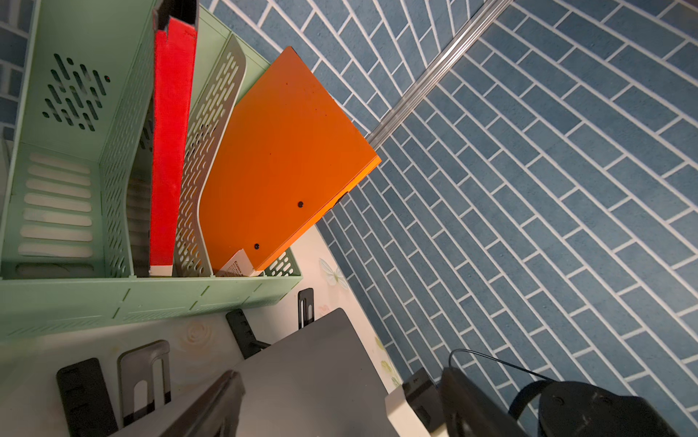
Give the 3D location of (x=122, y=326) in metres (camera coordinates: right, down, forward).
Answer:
(-0.257, 0.101, 0.286)

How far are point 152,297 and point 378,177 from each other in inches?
23.61

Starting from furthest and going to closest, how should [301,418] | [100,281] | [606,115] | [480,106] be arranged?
[480,106], [606,115], [301,418], [100,281]

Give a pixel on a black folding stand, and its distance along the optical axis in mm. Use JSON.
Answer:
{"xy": [86, 394], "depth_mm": 235}

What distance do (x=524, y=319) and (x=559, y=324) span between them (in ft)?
0.19

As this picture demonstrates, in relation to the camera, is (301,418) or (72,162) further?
(72,162)

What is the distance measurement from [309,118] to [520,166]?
0.49 meters

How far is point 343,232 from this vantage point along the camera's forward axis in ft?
2.60

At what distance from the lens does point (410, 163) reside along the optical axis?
67.6 centimetres

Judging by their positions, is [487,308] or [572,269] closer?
[572,269]

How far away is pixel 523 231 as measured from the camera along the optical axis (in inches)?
21.04

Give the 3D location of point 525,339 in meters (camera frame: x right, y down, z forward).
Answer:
(0.402, 0.214, 0.531)

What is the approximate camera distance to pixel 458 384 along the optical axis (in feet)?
0.27

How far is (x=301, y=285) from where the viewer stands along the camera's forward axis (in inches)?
21.70

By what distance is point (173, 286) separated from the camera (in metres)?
0.28

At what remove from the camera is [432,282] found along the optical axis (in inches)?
25.12

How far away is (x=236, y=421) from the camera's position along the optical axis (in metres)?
0.08

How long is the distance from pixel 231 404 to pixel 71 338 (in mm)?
306
